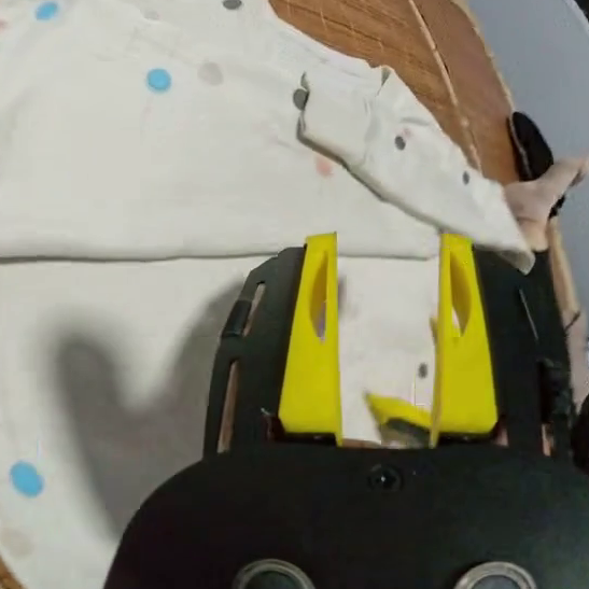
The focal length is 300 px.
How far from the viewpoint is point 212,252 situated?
258 mm

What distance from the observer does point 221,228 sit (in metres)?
0.262

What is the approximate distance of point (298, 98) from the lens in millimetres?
315

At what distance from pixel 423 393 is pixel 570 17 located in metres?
3.194

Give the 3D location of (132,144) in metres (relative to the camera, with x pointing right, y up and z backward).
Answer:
(-0.140, 0.112, -0.219)

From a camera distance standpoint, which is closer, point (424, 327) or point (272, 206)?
point (272, 206)

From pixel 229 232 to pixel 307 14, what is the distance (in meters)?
0.394

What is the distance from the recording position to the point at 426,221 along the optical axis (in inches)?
16.80

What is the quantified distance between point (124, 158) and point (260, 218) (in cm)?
13.1

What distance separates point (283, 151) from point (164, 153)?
0.417ft

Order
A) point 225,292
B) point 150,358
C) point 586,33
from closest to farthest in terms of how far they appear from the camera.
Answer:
point 150,358
point 225,292
point 586,33

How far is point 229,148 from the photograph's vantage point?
271 millimetres

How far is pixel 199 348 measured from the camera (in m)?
0.248

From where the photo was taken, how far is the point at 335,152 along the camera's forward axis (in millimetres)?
339

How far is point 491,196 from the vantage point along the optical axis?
1.785ft

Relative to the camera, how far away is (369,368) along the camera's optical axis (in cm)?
34.3

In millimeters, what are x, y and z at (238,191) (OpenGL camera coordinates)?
(-55, 92, -273)

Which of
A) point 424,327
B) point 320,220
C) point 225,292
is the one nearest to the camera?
point 225,292

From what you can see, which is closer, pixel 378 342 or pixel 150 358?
pixel 150 358

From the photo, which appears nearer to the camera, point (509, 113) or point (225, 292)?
point (225, 292)

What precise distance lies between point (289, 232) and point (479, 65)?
1.317 meters

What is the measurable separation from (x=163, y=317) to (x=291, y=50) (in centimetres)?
36.1

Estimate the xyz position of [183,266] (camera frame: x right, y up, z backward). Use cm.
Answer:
(-9.2, 2.0, -24.8)
